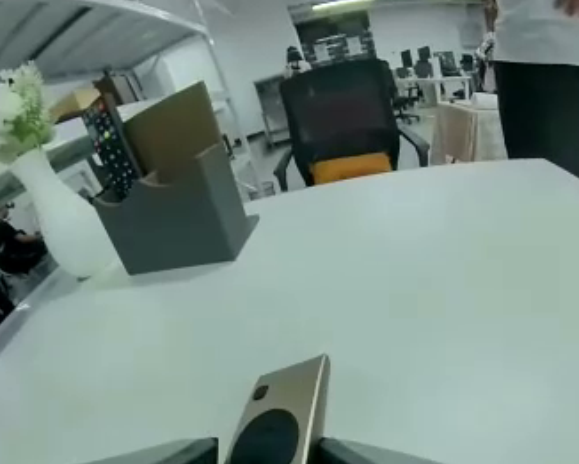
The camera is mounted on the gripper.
**Can the camera see the table right now? Reply YES or NO.**
YES.

**Find a grey holder and give the pixel.**
(173, 224)

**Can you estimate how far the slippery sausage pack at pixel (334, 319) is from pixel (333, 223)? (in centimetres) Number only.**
No slippery sausage pack in view.

**How far is pixel (253, 255) from me, looking through this camera? (in centimetres) Number only.**
26.9

